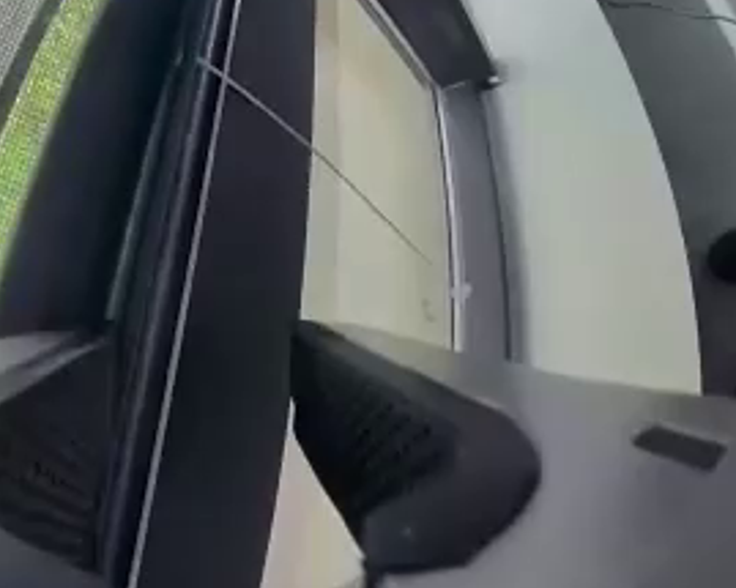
Is it the case that the spot at (244, 173) lies farther from the camera than the spot at (359, 335)? Yes or no?
Answer:
yes
Which has the lower depth value, the spot at (209, 507) or the spot at (42, 345)?
Answer:
the spot at (42, 345)
Next, the distance between the spot at (269, 12) and the spot at (209, 507).
Answer:
221 mm
camera distance: the spot at (269, 12) less than the spot at (430, 365)? Yes or no?
Answer:
no
What is the distance between the camera and the spot at (233, 447)?
Answer:
156 mm
Length of the straight line joining the spot at (233, 447) and the spot at (42, 345)?
Answer:
89 mm
Estimate, in the real 3D scene, the distance from the spot at (430, 365) to the spot at (244, 173).
Answer:
97 mm
